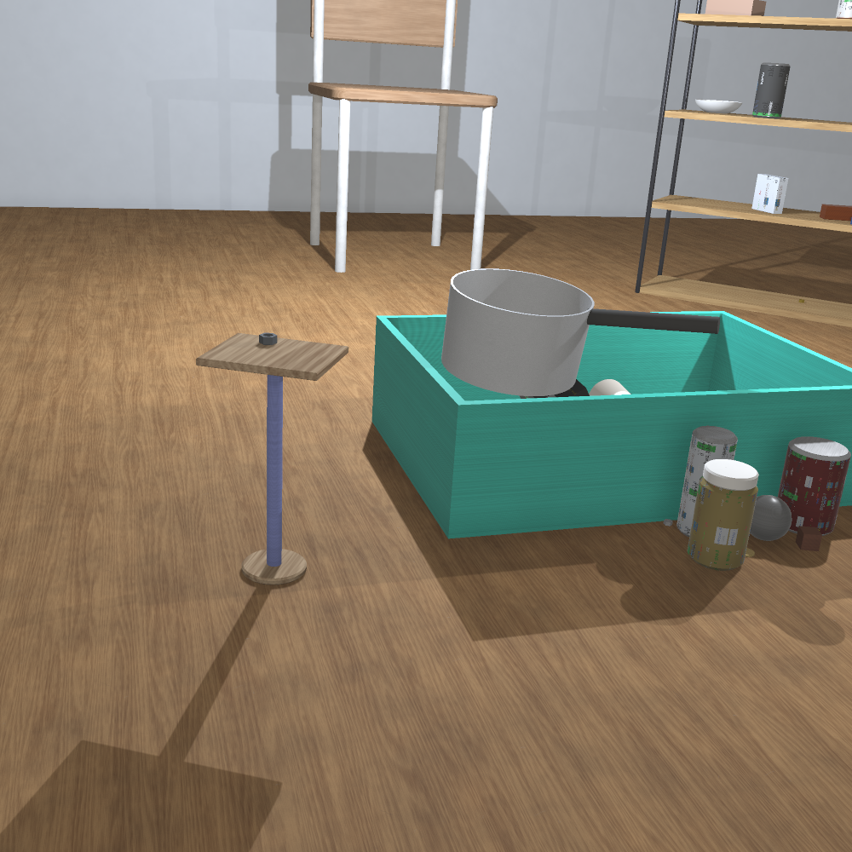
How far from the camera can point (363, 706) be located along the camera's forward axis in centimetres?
84.1

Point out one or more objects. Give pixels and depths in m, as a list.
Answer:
- ball [770, 518]: 1.163 m
- block [808, 538]: 1.171 m

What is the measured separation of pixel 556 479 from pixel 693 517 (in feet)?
0.54

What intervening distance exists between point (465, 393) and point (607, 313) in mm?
316

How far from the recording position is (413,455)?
4.200ft

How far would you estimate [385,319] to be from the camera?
142.6 centimetres

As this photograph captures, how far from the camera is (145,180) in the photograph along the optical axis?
10.801 ft

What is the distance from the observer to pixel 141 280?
90.93 inches

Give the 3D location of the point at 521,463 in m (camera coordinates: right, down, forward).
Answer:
(0.114, 0.044, 1.140)

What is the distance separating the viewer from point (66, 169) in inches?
126.42

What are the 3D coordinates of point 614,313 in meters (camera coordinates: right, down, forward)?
(0.251, -0.150, 1.277)

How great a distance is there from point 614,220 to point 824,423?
263.2 cm

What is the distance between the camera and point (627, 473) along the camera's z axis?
118.8 cm

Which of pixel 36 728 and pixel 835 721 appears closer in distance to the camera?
pixel 36 728

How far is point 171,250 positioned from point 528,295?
154.0 cm

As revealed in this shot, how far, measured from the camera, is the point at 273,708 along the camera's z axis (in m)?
0.83

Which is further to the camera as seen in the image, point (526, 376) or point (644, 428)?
point (526, 376)

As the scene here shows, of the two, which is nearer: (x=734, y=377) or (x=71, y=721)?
(x=71, y=721)
